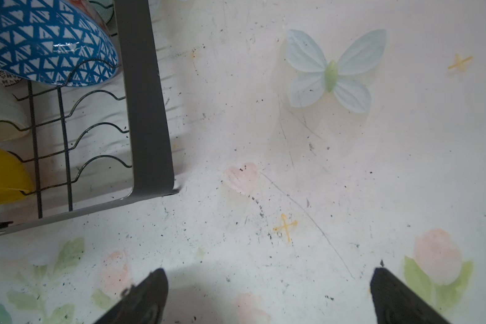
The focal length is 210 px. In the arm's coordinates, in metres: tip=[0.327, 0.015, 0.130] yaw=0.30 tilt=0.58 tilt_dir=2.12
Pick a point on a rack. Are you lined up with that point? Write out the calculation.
Rack: pixel (143, 93)
Going straight down, the gripper lands at: (286, 225)
Offset right in the image ≈ -0.126 m
Offset up in the image ≈ 0.117 m
Image right, in the arm's axes = (cos(yaw), sin(yaw)) = (cos(0.30), sin(0.30)) = (0.955, 0.296)
Image up, in the arm's axes = (-sin(yaw), cos(yaw)) = (-0.296, 0.955)
Move = offset right · image right + offset up · image up = -0.126 · (0.955, 0.296) + 0.117 · (-0.296, 0.955) = (-0.155, 0.074) m
Goal = tip + move = (0.327, 0.015) + (-0.155, 0.074) = (0.172, 0.089) m
Distance to move = √((-0.155)² + 0.074²) = 0.172 m
Lined up (within 0.02 m)? 0.172 ≥ 0.02, so no
